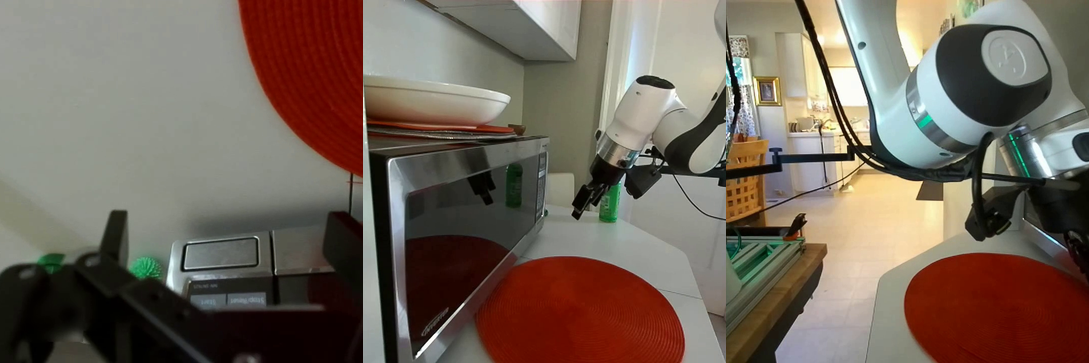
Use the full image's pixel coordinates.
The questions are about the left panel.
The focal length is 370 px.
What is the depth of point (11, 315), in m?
0.090
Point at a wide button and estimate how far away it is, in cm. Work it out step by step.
Pixel: (221, 253)
Opposite edges: (183, 256), (258, 251)
Apparent span = sqrt((258 - 183)^2 + (256 - 251)^2) = 75 px
Real span: about 6.3 cm
Depth = focal length * real span / apparent span = 370 * 6.3 / 75 = 31.1 cm
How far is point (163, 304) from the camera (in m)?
0.088
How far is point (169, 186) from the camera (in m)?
0.328
